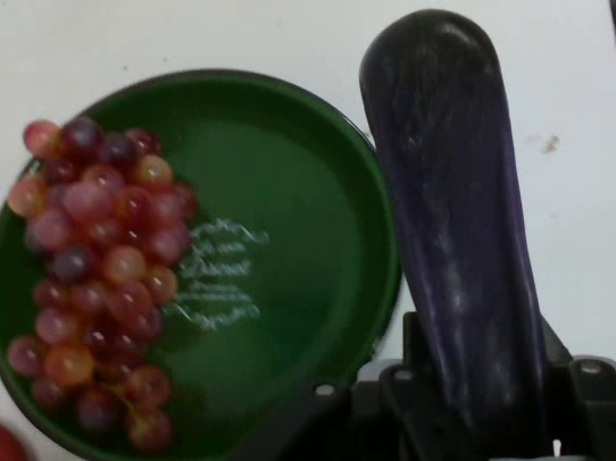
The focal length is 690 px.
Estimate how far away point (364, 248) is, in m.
0.37
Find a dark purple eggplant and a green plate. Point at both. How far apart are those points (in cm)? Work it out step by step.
Dark purple eggplant: at (433, 90), depth ≈ 16.3 cm
Green plate: at (289, 275), depth ≈ 37.1 cm
Offset across the image ≈ 7.3 cm
Depth offset = 37.1 - 16.3 = 20.8 cm
Straight-line distance = √(offset across the image² + depth offset²) = √(7.3² + 20.8²) = 22.0 cm
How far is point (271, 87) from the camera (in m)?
0.38
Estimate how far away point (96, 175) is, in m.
0.34
